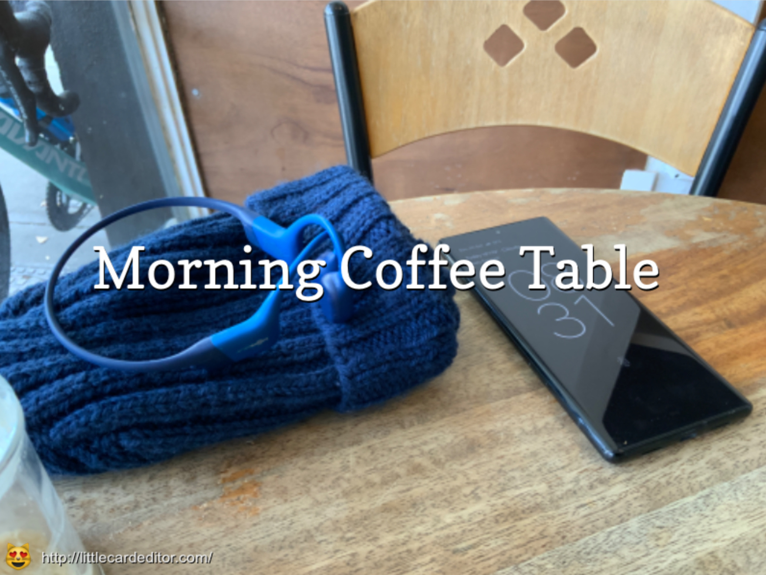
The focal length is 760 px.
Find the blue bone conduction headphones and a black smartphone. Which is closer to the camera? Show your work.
Blue bone conduction headphones: at (254, 324), depth ≈ 31.0 cm
Black smartphone: at (597, 346), depth ≈ 34.4 cm
Comparison: 31.0 < 34.4
Answer: blue bone conduction headphones
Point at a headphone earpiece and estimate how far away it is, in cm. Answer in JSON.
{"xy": [335, 291], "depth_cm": 32.1}
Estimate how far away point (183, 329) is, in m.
0.336
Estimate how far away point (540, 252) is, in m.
0.409
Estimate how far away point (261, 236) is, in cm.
36.6
